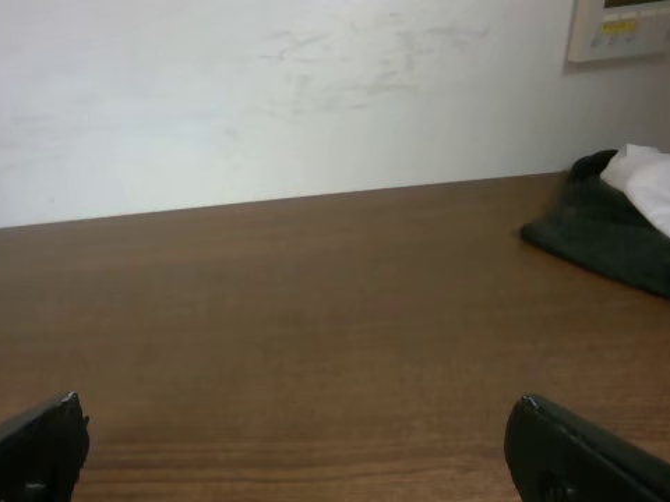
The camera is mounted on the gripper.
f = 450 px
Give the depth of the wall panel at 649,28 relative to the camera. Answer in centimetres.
~55.4 centimeters
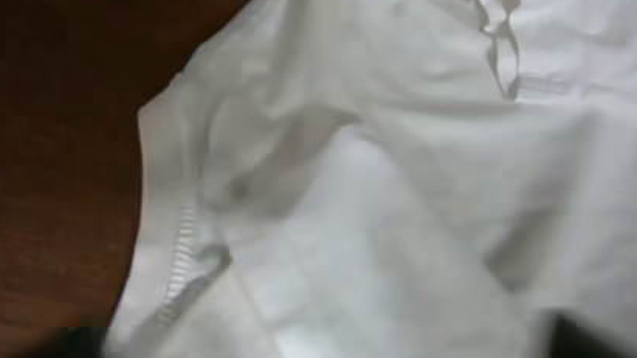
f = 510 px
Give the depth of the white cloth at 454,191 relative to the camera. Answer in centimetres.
~21.8 centimeters
